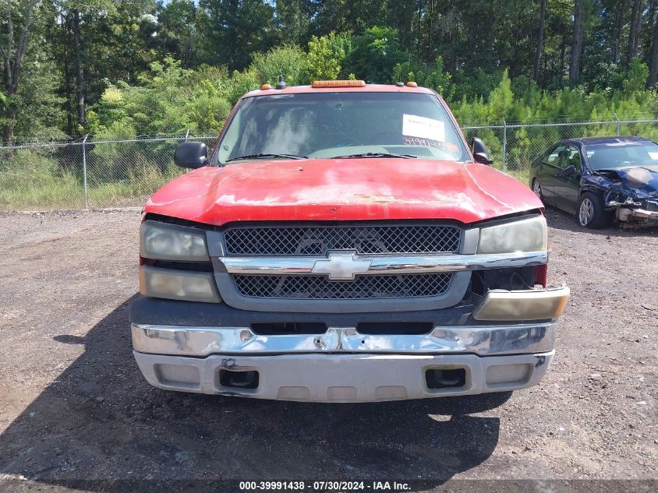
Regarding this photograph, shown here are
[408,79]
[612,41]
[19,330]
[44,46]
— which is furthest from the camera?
[612,41]

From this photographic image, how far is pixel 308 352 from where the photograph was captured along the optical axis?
266 cm

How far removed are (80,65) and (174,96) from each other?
22976 mm

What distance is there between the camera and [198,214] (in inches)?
110

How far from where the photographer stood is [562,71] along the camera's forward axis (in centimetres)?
4592

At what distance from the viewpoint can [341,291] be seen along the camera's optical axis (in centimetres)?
279

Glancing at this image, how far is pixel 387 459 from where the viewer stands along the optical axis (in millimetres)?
3033

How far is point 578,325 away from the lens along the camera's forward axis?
514cm

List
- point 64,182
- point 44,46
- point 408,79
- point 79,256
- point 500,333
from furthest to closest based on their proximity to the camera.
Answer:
point 44,46, point 408,79, point 64,182, point 79,256, point 500,333

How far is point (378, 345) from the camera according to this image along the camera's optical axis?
2.67 metres

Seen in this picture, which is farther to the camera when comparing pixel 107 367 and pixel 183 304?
pixel 107 367

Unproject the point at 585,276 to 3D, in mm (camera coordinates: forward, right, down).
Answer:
(6803, 3038, 350)

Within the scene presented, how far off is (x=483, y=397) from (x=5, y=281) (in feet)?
20.2

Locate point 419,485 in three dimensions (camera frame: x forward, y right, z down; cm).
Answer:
(279, 44, 116)

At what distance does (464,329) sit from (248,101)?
2752 mm

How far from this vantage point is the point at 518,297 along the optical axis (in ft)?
8.90

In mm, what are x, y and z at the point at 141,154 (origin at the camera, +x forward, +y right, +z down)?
(15863, -5175, -2539)

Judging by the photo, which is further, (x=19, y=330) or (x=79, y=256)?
(x=79, y=256)

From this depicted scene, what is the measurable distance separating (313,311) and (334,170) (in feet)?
3.36

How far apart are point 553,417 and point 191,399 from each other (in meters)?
2.27

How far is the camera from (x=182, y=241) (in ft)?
9.19

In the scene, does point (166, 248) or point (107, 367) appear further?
point (107, 367)

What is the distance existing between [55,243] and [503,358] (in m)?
9.14
